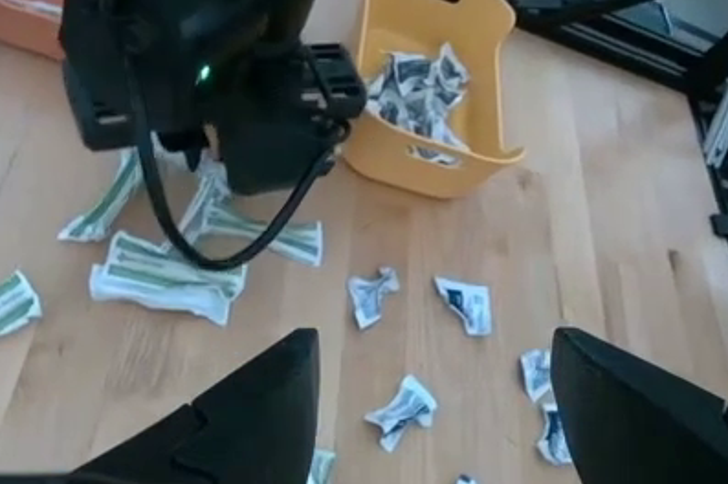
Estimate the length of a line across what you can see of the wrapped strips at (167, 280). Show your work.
Physical span ≈ 8.2 cm
Endpoints: (104, 264), (235, 299)
Apparent span = √((235 − 104)² + (299 − 264)²) = 136 px
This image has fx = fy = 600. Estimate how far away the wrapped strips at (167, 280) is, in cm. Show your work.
Depth = focal length × physical span ÷ apparent span = 600 × 8.2 ÷ 136 = 36.2 cm
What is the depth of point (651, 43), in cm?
72.2
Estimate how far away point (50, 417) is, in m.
0.324
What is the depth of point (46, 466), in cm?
31.3
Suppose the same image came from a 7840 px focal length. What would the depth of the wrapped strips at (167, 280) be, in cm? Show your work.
Depth = focal length × physical span ÷ apparent span = 7840 × 8.2 ÷ 136 = 472.7 cm
